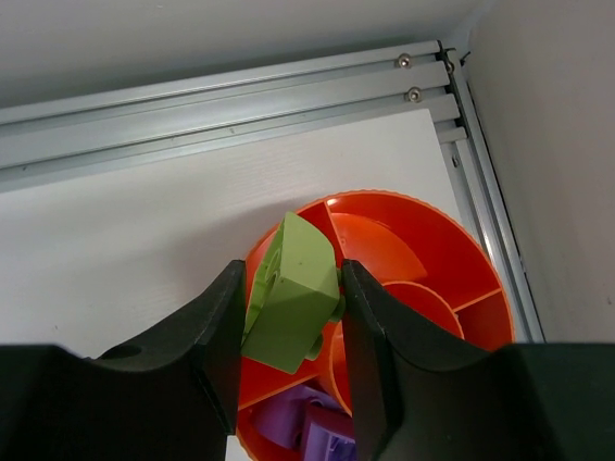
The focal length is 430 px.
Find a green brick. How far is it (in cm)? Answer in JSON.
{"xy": [293, 313], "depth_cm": 12.6}
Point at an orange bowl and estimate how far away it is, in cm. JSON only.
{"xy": [423, 256], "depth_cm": 26.7}
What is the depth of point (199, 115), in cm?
31.5
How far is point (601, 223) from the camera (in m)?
0.297
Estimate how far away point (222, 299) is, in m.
0.102
